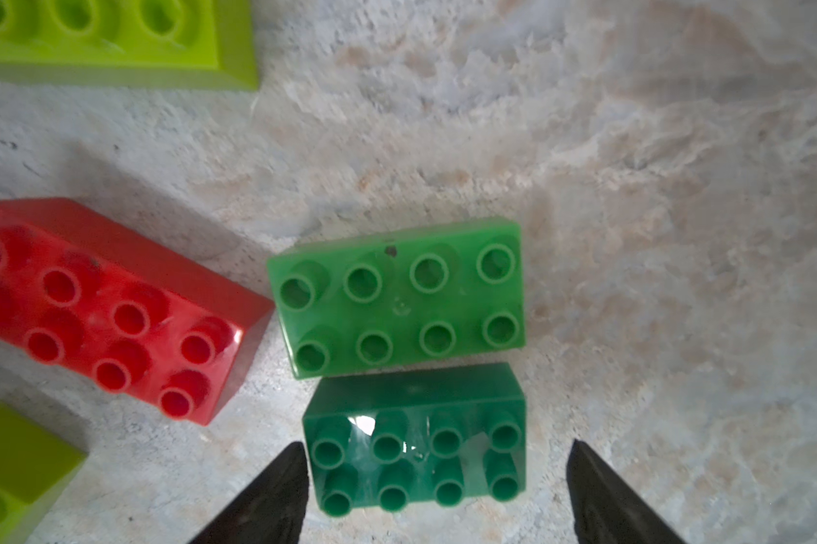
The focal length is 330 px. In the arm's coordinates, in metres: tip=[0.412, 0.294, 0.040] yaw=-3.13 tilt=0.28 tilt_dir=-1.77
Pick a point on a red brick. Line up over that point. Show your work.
Red brick: pixel (116, 309)
Spot straight below the gripper: (435, 454)
Error right in the picture ≈ -0.080 m
Error up in the picture ≈ 0.043 m
Picture right, in the arm's axes = (cos(yaw), sin(yaw)) = (cos(-3.13), sin(-3.13)) = (-1.000, -0.012)
Picture up, in the arm's axes = (-sin(yaw), cos(yaw)) = (0.012, -1.000)
Move = error right * picture right + error up * picture up = -0.080 * (-1.000, -0.012) + 0.043 * (0.012, -1.000) = (0.081, -0.042) m
Target = tip + move = (0.412, 0.294) + (0.081, -0.042) = (0.493, 0.252) m
Length of the move = sqrt(0.081^2 + (-0.042)^2) = 0.091 m
Lined up to begin with (within 0.02 m)? 0.091 >= 0.02, so no
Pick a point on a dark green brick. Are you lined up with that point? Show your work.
Dark green brick: pixel (414, 445)
Spot straight below the gripper: (435, 454)
Error right in the picture ≈ -0.006 m
Error up in the picture ≈ 0.003 m
Picture right, in the arm's axes = (cos(yaw), sin(yaw)) = (cos(-3.13), sin(-3.13)) = (-1.000, -0.012)
Picture up, in the arm's axes = (-sin(yaw), cos(yaw)) = (0.012, -1.000)
Move = error right * picture right + error up * picture up = -0.006 * (-1.000, -0.012) + 0.003 * (0.012, -1.000) = (0.006, -0.003) m
Target = tip + move = (0.412, 0.294) + (0.006, -0.003) = (0.418, 0.291) m
Length of the move = sqrt(0.006^2 + (-0.003)^2) = 0.007 m
Lined up (within 0.02 m)? 0.007 < 0.02, so yes
